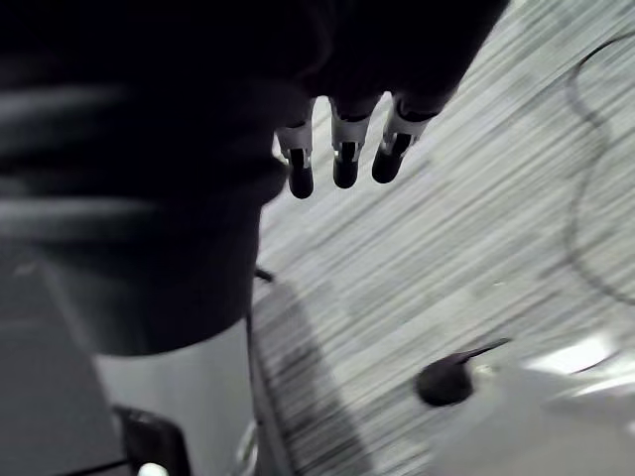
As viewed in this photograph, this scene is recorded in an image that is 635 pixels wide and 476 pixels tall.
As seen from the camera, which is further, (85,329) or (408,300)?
(408,300)

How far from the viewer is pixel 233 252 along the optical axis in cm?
6.9

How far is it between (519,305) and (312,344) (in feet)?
1.43

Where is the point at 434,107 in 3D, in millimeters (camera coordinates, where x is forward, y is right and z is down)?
(90, 38, -43)

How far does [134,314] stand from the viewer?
6.4 cm

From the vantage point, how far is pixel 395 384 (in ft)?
2.02

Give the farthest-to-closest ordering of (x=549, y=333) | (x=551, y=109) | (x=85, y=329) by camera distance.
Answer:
(x=551, y=109), (x=549, y=333), (x=85, y=329)

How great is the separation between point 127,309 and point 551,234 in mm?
725

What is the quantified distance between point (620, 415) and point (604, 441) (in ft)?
0.07

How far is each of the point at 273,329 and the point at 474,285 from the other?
1.570ft

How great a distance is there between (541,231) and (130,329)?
0.72 m

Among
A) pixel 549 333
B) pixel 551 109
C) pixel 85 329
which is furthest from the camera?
pixel 551 109

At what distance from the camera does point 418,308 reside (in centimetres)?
64.0

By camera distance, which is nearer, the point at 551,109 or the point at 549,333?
the point at 549,333

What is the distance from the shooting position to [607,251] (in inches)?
21.09

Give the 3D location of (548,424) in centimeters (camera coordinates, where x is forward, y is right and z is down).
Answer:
(24.2, 19.5, 14.3)

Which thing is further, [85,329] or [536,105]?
[536,105]

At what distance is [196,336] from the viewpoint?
0.07m

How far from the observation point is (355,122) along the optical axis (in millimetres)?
124

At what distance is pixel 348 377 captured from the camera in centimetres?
66.0

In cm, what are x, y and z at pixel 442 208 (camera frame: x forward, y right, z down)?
(68.6, 30.4, -9.3)

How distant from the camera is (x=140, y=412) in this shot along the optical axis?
7.0 centimetres

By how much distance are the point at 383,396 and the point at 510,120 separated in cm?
66.9
